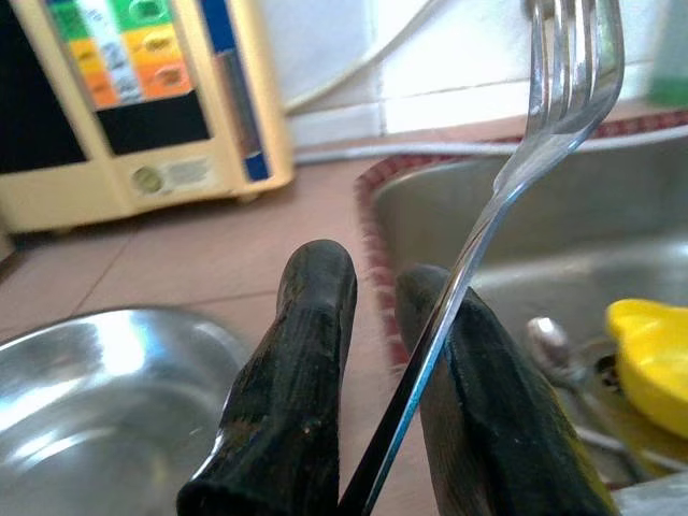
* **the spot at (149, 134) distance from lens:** 0.29 meters
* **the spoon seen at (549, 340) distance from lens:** 0.37 meters
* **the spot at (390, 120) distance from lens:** 0.46 meters
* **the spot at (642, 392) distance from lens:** 0.30 meters
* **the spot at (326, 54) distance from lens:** 0.42 meters
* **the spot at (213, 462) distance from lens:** 0.05 meters
